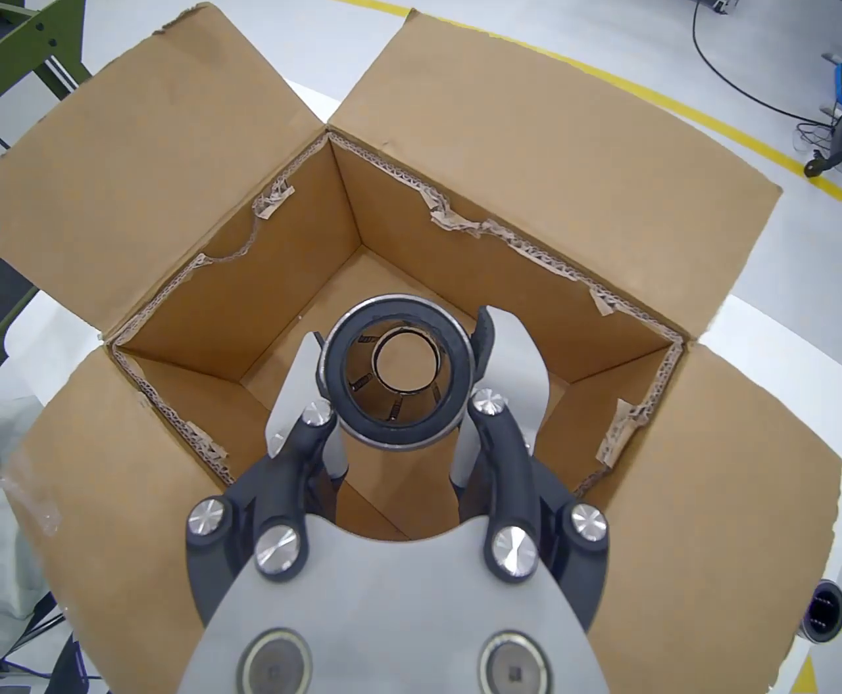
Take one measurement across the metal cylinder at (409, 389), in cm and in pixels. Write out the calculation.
Physical size ≈ 4.8 cm
Endpoints: (357, 305), (440, 438)
Size in the image = √((440 − 357)² + (438 − 305)²) = 157 px
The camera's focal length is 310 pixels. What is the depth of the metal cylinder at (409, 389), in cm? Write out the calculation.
Distance = focal length × physical size / size in the image = 310 × 4.8 / 157 = 9.5 cm
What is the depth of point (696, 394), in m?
0.17
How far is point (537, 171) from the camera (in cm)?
20.7
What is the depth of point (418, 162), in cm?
22.5
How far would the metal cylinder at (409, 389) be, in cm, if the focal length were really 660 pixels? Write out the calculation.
Distance = focal length × physical size / size in the image = 660 × 4.8 / 157 = 20.2 cm
